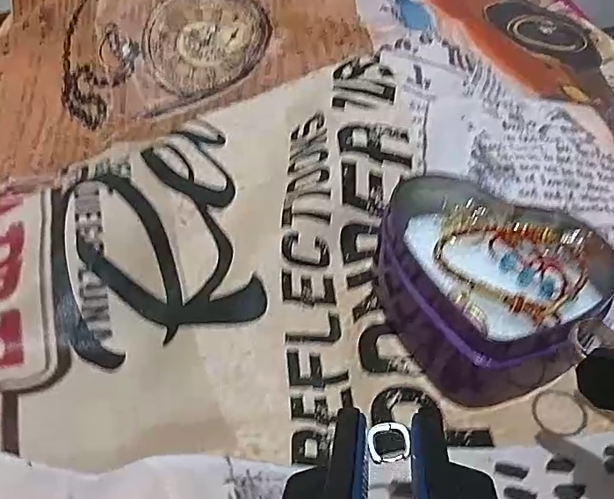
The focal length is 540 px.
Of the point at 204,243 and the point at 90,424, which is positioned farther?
the point at 204,243

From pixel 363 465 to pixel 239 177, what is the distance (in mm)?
218

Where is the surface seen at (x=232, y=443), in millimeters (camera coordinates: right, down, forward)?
(-26, 62, 168)

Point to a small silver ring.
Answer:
(388,441)

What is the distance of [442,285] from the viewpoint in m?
0.190

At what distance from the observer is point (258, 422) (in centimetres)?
17.8

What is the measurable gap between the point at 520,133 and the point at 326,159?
13.5cm

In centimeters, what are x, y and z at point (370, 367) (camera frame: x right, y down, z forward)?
(2.3, 4.3, 19.2)

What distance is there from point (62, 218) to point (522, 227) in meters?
0.206

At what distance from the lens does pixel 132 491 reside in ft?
0.485

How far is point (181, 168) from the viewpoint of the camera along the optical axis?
0.936ft

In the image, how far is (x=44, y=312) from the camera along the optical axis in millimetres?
207

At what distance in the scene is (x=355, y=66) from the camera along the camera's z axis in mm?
386

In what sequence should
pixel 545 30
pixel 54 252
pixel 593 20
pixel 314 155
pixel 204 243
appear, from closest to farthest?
pixel 54 252 < pixel 204 243 < pixel 314 155 < pixel 545 30 < pixel 593 20

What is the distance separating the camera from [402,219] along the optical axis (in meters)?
0.215

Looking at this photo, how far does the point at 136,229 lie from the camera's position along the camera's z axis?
0.796 ft

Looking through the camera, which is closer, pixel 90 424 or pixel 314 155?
pixel 90 424

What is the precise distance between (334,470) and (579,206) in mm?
241
